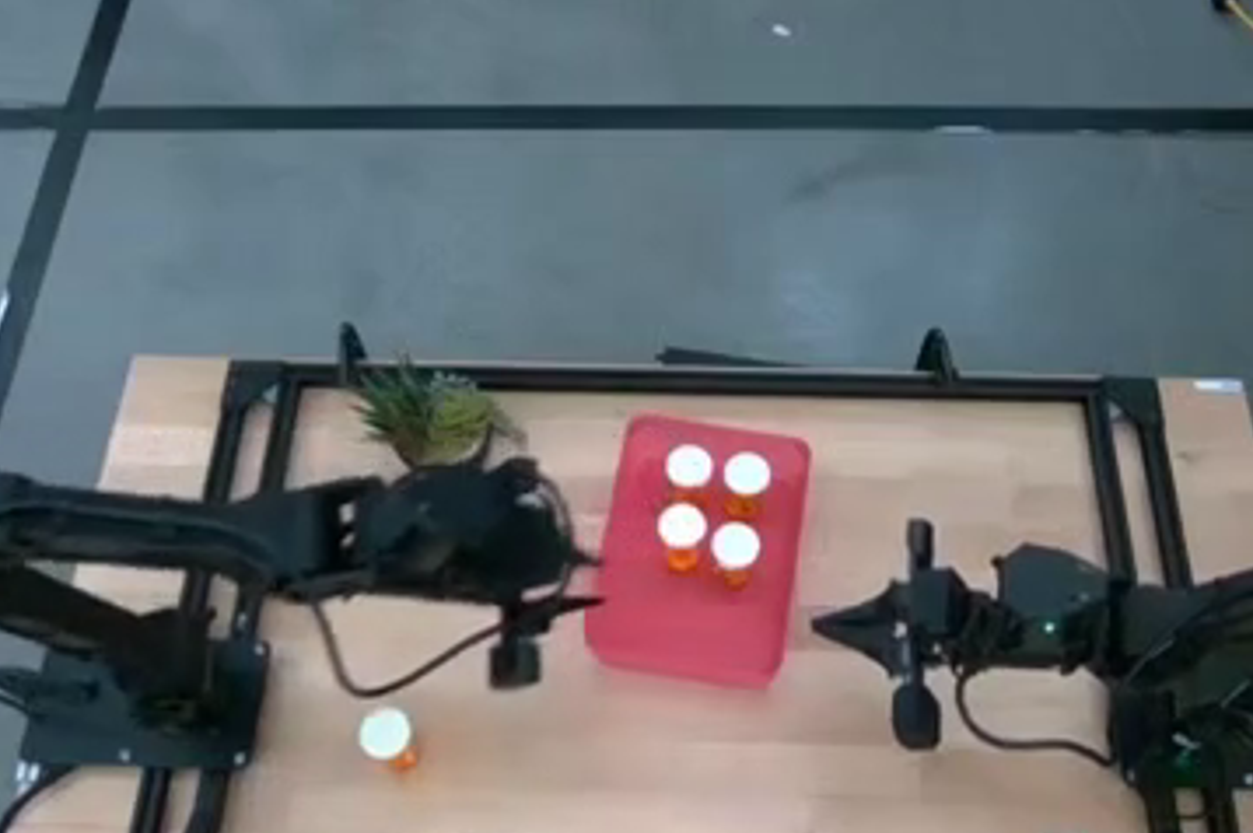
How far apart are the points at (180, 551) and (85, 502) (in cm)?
6.3
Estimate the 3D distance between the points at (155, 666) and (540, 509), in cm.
34.8
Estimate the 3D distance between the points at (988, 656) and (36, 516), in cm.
68.6
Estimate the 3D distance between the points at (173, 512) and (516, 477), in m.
0.254
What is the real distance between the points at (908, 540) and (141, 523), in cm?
57.8
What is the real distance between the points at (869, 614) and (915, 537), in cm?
7.4
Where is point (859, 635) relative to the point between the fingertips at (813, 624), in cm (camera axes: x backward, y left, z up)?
2.6, -3.4, -0.7
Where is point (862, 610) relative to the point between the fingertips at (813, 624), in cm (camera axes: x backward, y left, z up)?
1.8, -3.9, 1.3
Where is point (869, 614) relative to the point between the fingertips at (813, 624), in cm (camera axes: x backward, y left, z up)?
2.2, -4.4, 1.0
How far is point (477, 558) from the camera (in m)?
0.837
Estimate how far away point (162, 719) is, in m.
0.947
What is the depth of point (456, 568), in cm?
82.9
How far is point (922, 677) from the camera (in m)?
0.904
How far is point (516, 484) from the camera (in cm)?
87.6
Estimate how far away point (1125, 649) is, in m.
0.851
